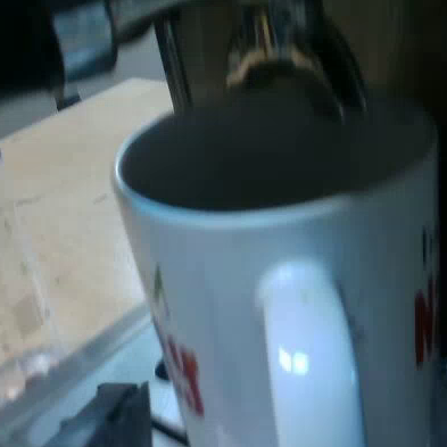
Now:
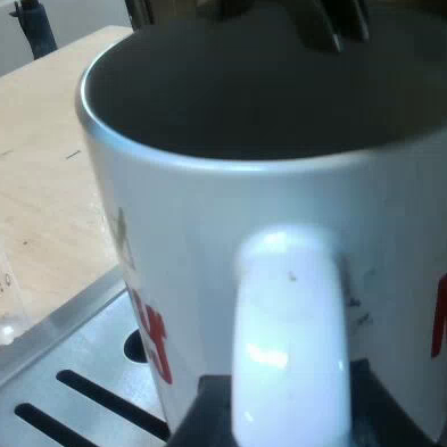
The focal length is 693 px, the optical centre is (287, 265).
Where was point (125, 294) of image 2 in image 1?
[155, 323]
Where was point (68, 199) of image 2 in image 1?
[96, 240]
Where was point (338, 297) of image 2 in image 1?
[345, 310]
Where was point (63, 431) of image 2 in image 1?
hidden
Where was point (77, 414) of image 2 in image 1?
hidden
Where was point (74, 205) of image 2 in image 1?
[102, 245]
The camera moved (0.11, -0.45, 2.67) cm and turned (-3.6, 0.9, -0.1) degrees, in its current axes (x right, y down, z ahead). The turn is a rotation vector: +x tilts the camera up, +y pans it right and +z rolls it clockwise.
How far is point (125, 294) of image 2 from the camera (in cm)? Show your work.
Same point in image 1: (155, 323)
Lens distortion: small
With the camera's turn undone = (155, 323) rotated by (3.6, -0.9, 0.1) degrees = (144, 279)
Parallax in x = 144 - 125 = 19 px
Pixels from centre = 144 - 287 = -143 px
Depth = (focal length · move right - pixels from centre · move ahead) / parallax = (693 · 0.11 - (-143) · 2.67) / 19 = (76.23 - (-381.81)) / 19 = 458.04 / 19 = 24.1 cm
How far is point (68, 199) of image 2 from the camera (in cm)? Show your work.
Same point in image 1: (96, 240)
Lens distortion: small
With the camera's turn undone = (96, 240) rotated by (3.6, -0.9, 0.1) degrees = (83, 196)
Parallax in x = 83 - 68 = 15 px
Pixels from centre = 83 - 287 = -204 px
Depth = (focal length · move right - pixels from centre · move ahead) / parallax = (693 · 0.11 - (-204) · 2.67) / 15 = (76.23 - (-544.68)) / 15 = 620.91 / 15 = 41.4 cm
